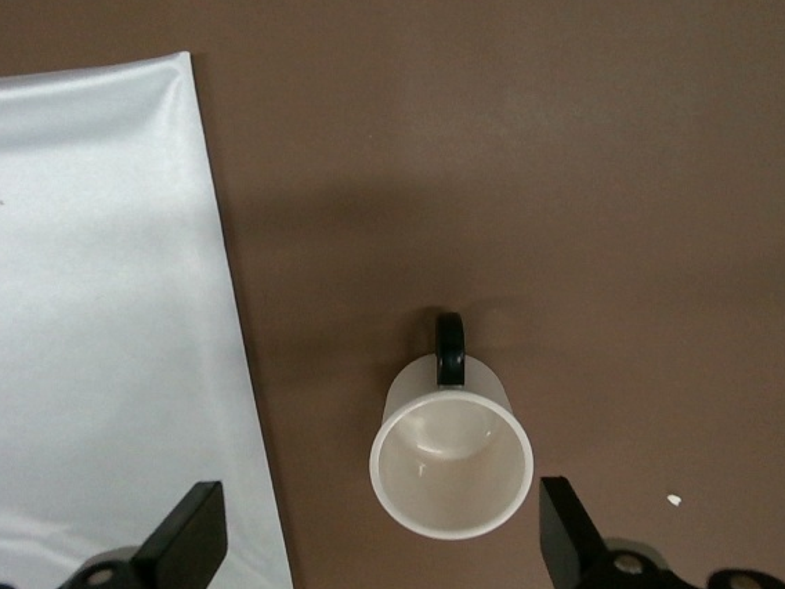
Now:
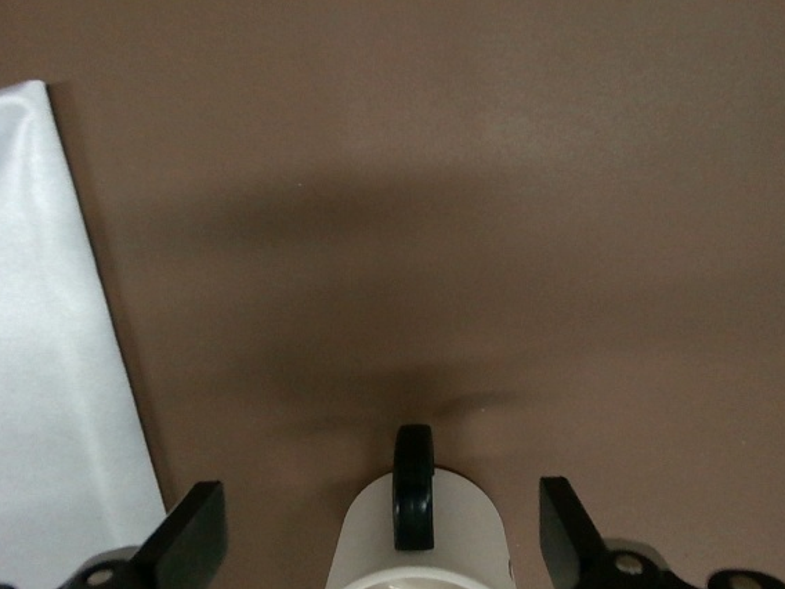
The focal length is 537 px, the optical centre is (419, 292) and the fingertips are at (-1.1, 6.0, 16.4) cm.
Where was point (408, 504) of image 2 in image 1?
[448, 358]
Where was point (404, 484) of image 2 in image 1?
[445, 345]
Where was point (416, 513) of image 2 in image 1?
[453, 363]
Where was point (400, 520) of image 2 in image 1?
[442, 367]
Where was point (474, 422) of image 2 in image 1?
[491, 320]
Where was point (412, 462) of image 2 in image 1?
[450, 331]
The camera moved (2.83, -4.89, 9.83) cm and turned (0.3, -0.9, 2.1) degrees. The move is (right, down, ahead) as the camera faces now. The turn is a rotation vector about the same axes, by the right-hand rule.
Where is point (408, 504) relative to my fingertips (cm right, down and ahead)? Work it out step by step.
In image 1: (448, 358)
Lens distortion: small
Corrected for the turn = (448, 358) rotated by (-0.3, 0.9, -2.1) degrees = (459, 360)
Disparity in y = 360 - 504 = -144 px
Pixels from centre = 360 - 292 = 68 px
Depth = (focal length * move down - pixels from centre * move ahead) / disparity = (537 * (-4.89) - 68 * 9.83) / (-144) = (-2625.93 - 668.44) / (-144) = -3294.37 / (-144) = 22.9 cm
Right of the camera = (x - centre x) * depth / focal length = (408 - 419) * 22.9 / 537 = -0.5 cm
Down from the camera = (y - centre y) * depth / focal length = (504 - 292) * 22.9 / 537 = 9.0 cm
From the fingertips = (right, down, depth) - fingertips = (-0.5, 9.0, 22.9) - (-1.1, 6.0, 16.4) = (0.6, 3.0, 6.5) cm
Would closing now pinch that exact spot? no
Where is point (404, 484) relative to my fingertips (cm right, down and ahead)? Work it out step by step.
In image 1: (445, 345)
Lens distortion: small
Corrected for the turn = (445, 345) rotated by (-0.3, 0.9, -2.1) degrees = (455, 347)
Disparity in y = 347 - 484 = -137 px
Pixels from centre = 347 - 292 = 55 px
Depth = (focal length * move down - pixels from centre * move ahead) / disparity = (537 * (-4.89) - 55 * 9.83) / (-137) = (-2625.93 - 540.65) / (-137) = -3166.58 / (-137) = 23.1 cm
Right of the camera = (x - centre x) * depth / focal length = (404 - 419) * 23.1 / 537 = -0.6 cm
Down from the camera = (y - centre y) * depth / focal length = (484 - 292) * 23.1 / 537 = 8.3 cm
From the fingertips = (right, down, depth) - fingertips = (-0.6, 8.3, 23.1) - (-1.1, 6.0, 16.4) = (0.5, 2.3, 6.7) cm
Would closing now pinch that exact spot? no
